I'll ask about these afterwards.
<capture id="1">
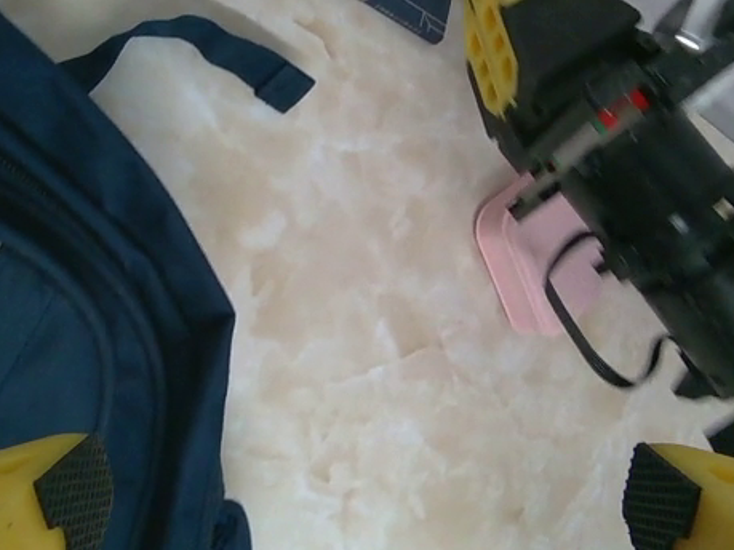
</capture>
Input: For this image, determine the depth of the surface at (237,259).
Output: 28.8 centimeters.
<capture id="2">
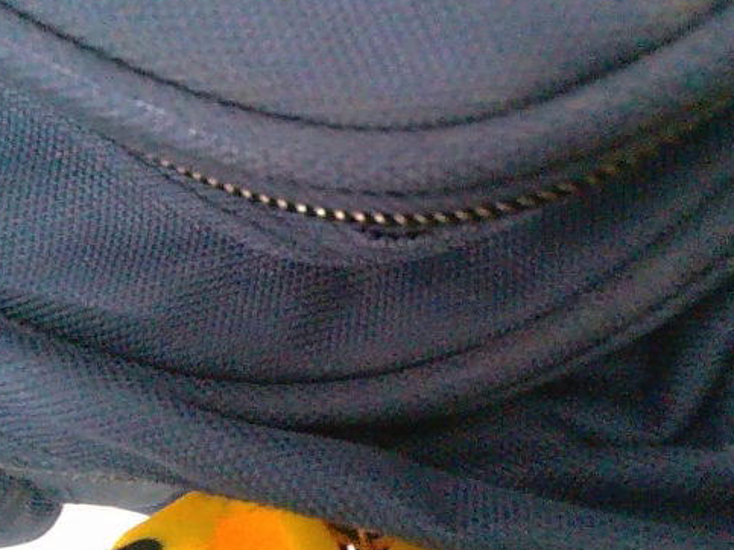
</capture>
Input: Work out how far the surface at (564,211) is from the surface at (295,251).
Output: 3.2 centimeters.
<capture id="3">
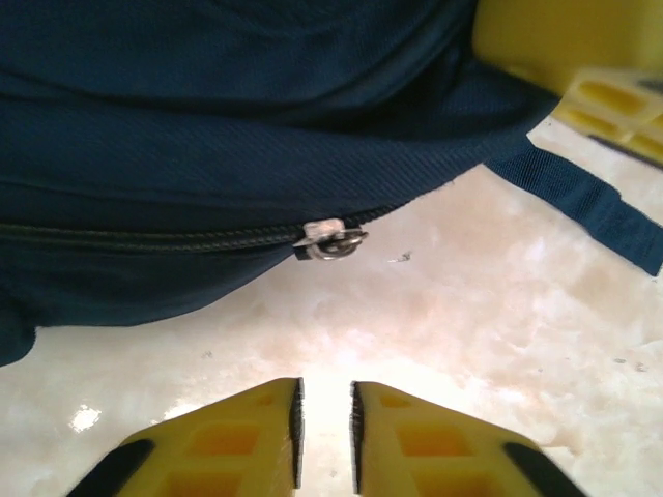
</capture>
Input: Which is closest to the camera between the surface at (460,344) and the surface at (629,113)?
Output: The surface at (629,113).
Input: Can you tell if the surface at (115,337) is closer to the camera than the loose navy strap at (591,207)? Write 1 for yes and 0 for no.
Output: 1
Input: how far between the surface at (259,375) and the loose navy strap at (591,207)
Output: 17.5 centimeters.
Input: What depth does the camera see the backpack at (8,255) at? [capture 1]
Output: 16.8 centimeters.
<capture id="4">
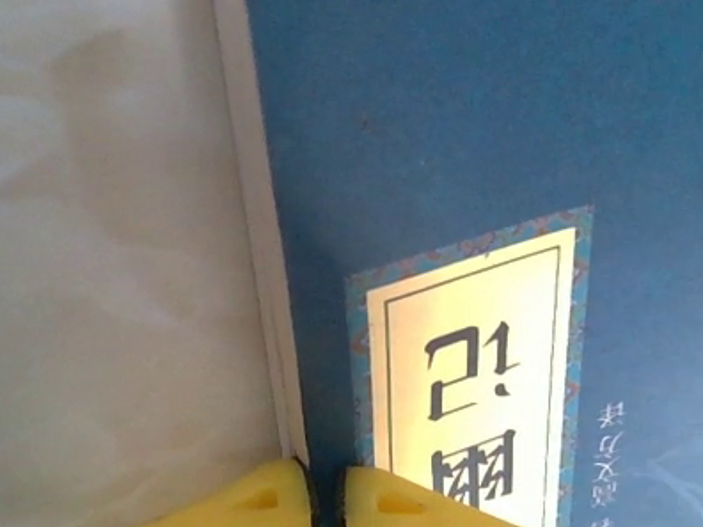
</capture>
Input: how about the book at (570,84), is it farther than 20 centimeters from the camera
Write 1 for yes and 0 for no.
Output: 0
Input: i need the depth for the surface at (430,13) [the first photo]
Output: 34.5 centimeters.
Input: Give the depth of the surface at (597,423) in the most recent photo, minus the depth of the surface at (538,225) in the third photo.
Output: -8.0 centimeters.
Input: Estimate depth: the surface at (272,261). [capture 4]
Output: 8.2 centimeters.
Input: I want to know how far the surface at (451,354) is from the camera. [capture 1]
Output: 36.8 centimeters.
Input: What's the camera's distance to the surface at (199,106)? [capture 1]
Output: 27.6 centimeters.
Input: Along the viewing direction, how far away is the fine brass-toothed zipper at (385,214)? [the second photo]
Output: 6.2 centimeters.
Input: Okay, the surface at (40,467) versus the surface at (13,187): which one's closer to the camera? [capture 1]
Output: The surface at (40,467).
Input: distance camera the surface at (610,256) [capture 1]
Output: 25.6 centimeters.
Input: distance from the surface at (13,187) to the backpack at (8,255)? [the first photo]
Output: 2.8 centimeters.
